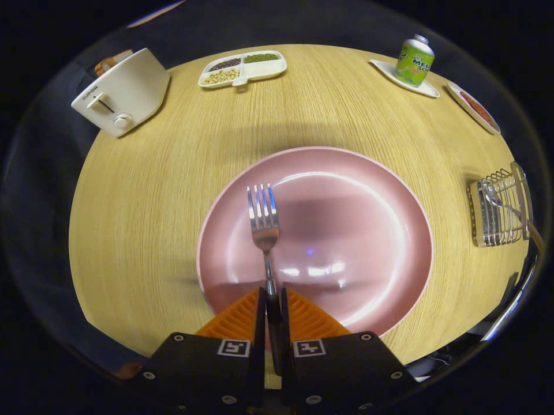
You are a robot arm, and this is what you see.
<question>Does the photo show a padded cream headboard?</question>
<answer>no</answer>
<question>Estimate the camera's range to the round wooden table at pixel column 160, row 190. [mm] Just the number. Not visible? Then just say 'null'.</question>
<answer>202</answer>
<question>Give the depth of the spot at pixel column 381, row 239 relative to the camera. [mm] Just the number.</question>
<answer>156</answer>
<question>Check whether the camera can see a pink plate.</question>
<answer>yes</answer>
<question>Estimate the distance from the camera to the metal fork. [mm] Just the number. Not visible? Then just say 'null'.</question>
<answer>166</answer>
